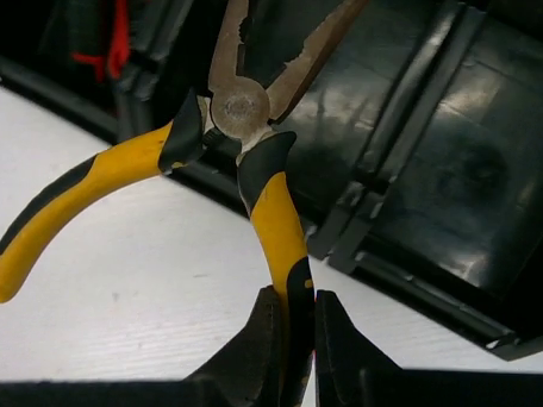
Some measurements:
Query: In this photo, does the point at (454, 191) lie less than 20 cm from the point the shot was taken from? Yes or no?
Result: No.
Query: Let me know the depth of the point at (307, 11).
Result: 28.4 cm.
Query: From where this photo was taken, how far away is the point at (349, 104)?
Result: 28.3 cm.
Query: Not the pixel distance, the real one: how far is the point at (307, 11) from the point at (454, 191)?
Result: 13.9 cm.
